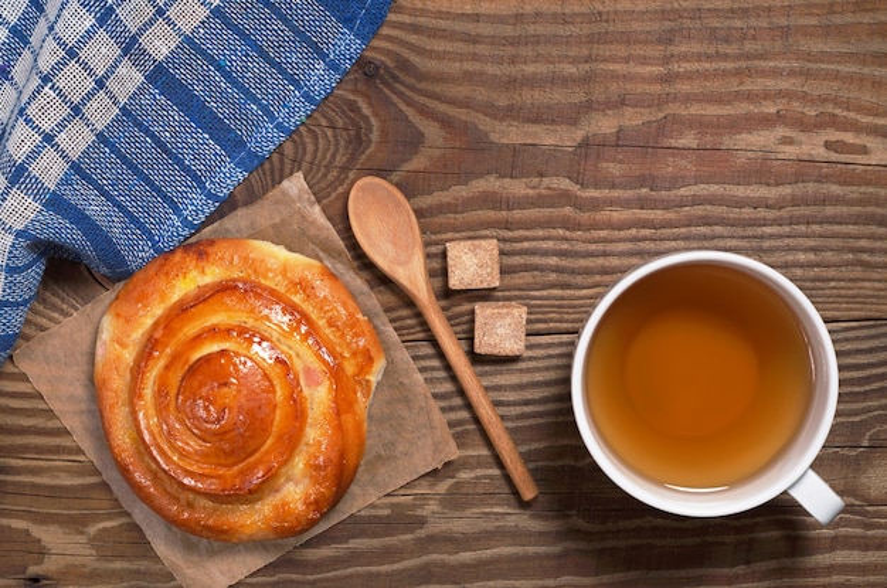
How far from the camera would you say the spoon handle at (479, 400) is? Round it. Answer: 55 centimeters.
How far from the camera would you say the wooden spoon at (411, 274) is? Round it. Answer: 55 centimeters.
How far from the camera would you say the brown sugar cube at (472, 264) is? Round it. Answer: 55 centimeters.
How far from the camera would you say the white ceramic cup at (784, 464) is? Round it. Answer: 50 centimeters.
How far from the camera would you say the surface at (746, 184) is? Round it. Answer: 56 centimeters.
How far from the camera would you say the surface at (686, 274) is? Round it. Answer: 50 centimeters.
